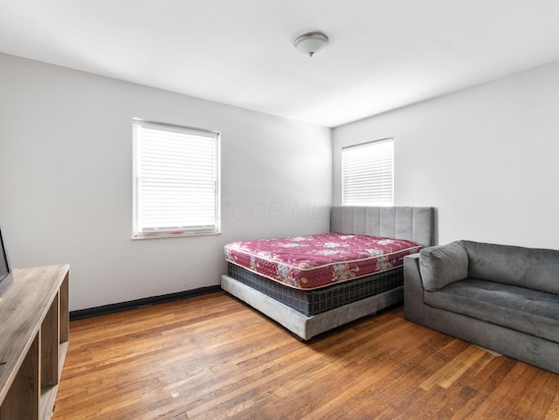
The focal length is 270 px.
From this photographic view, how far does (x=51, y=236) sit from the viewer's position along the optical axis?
265 centimetres

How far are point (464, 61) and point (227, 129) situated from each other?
2.72m

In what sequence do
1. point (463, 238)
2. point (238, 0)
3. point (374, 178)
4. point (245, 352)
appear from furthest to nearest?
point (374, 178), point (463, 238), point (245, 352), point (238, 0)

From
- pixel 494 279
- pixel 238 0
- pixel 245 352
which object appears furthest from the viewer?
pixel 494 279

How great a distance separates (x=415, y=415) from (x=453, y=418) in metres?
0.20

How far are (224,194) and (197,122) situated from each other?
0.98 meters

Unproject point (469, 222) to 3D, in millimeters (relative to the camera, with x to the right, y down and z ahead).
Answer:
(2208, 148, 3212)

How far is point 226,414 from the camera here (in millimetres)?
1551

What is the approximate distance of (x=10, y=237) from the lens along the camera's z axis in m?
2.49

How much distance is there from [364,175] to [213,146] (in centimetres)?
240

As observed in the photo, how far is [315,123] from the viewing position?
4672mm

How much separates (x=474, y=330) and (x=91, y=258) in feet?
12.0

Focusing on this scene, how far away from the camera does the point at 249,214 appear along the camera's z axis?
3926mm

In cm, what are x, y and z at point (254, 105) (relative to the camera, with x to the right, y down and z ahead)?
(-34, -145, 379)

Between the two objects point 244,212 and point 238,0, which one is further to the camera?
point 244,212

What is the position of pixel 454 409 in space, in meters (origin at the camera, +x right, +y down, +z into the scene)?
(1.01, 1.16, 1.60)

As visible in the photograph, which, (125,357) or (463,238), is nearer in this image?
(125,357)

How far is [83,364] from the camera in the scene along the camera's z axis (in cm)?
201

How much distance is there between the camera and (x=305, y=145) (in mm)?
4580

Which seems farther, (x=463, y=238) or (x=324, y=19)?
(x=463, y=238)

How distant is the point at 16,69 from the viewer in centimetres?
249

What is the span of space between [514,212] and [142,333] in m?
3.88

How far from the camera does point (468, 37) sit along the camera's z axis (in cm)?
224
